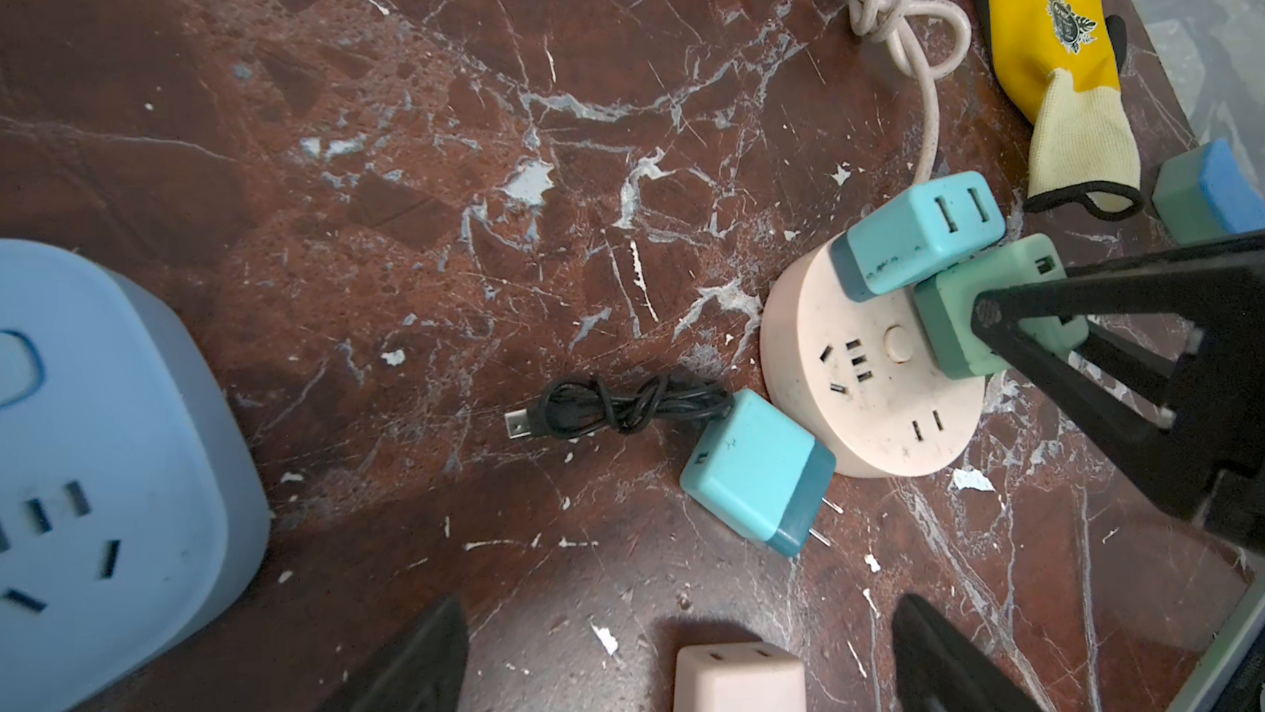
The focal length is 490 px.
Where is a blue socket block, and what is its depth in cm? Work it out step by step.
Location: (758, 472)
Opposite edges: (727, 524), (798, 425)
Span in pixels = √((798 - 727)² + (524 - 425)²) = 122 px
True span ≈ 4.2 cm
Distance from the camera = focal length · true span / span in pixels = 490 · 4.2 / 122 = 16.9 cm
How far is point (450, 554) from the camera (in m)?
0.16
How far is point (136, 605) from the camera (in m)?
0.11
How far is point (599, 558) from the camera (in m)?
0.17
